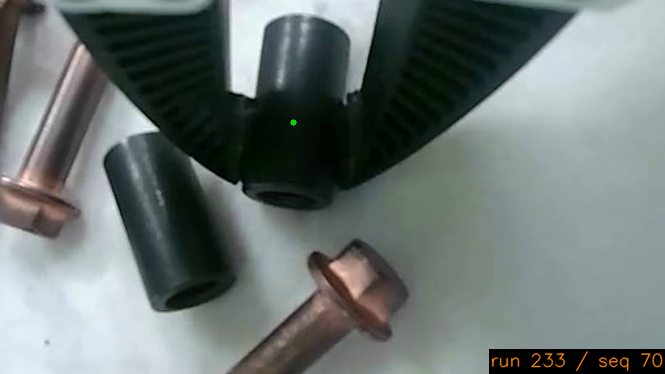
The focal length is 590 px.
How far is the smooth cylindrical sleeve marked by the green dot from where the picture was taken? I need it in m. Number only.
0.117
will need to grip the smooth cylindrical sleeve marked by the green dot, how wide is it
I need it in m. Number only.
0.019
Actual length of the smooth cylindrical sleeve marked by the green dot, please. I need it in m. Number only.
0.040
